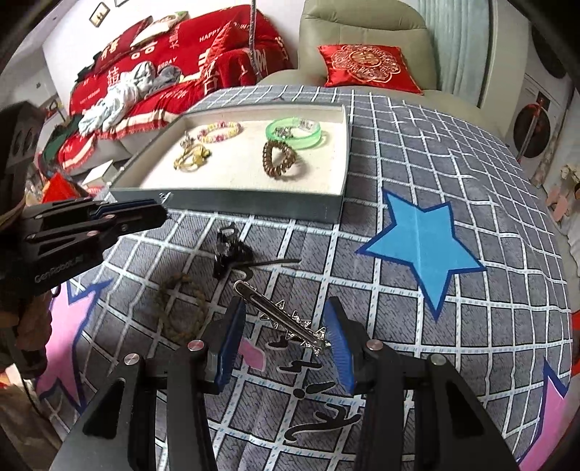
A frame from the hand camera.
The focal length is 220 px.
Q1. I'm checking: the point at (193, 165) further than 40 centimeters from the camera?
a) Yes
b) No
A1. b)

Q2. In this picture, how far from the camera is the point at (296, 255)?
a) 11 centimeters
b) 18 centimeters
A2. b)

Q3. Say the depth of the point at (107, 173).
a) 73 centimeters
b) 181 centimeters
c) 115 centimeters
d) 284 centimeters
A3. c)

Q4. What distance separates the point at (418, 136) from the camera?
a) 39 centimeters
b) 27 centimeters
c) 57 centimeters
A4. b)

